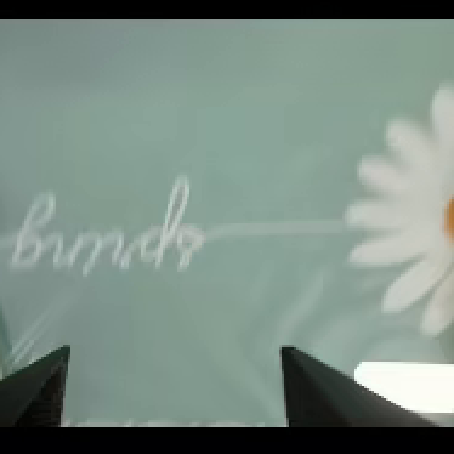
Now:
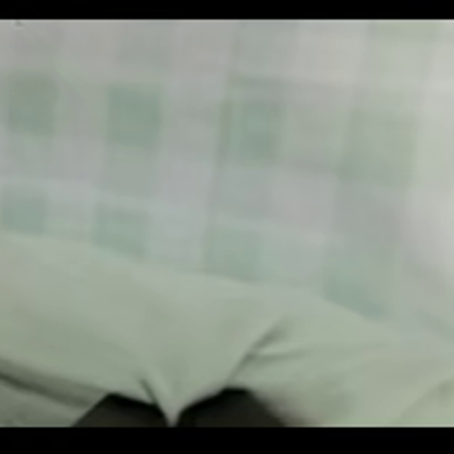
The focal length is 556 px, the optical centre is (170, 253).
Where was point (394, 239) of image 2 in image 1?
out of view
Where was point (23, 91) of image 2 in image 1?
out of view
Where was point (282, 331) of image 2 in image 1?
out of view
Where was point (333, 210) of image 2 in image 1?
out of view
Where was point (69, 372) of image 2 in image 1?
out of view
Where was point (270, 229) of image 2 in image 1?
out of view
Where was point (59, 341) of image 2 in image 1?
out of view
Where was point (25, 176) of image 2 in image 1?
out of view
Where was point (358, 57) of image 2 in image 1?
out of view
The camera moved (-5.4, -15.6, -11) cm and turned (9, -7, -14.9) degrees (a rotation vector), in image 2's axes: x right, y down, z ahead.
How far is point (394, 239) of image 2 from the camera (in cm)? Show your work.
In image 1: out of view, so can't triangulate
Depth by eye: about 34.1 cm
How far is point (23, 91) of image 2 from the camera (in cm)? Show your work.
In image 1: out of view, so can't triangulate
Depth by eye: about 40.6 cm
